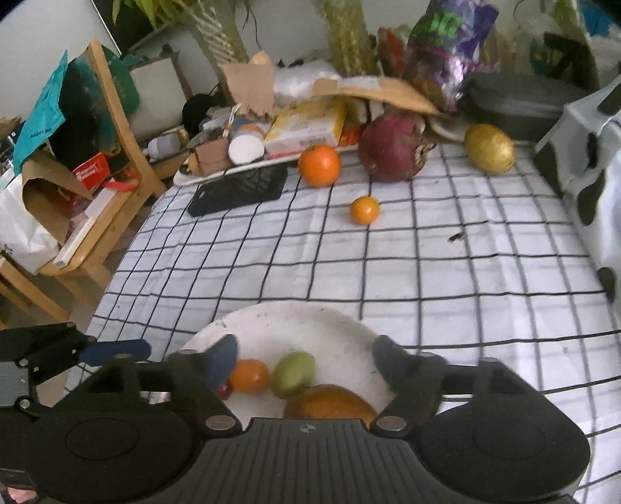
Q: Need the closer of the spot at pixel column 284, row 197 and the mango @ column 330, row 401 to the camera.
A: The mango @ column 330, row 401 is nearer the lens.
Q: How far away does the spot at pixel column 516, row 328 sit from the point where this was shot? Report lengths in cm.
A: I'd estimate 17 centimetres.
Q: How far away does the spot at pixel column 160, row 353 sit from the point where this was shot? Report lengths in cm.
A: Looks like 26 centimetres.
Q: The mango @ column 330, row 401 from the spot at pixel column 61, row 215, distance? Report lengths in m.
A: Somewhere around 0.89 metres.
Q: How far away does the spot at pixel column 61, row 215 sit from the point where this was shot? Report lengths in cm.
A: Somewhere near 61 centimetres.
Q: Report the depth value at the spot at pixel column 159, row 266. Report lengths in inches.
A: Close to 14 inches.
